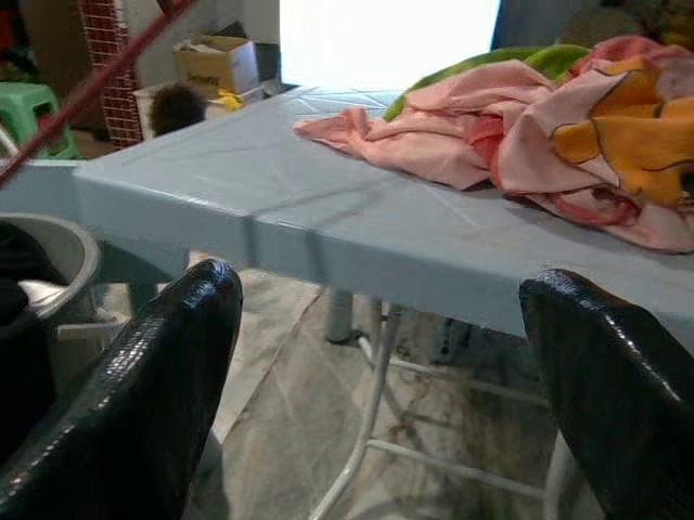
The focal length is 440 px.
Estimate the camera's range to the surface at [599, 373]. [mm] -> approx. 73 mm
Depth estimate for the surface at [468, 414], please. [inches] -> approx. 41.2 in
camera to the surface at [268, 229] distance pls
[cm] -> approx. 26.3 cm
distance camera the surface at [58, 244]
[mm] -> approx. 564 mm
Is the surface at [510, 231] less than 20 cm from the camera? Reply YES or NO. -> NO
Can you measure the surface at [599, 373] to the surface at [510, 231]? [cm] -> approx. 19.9 cm
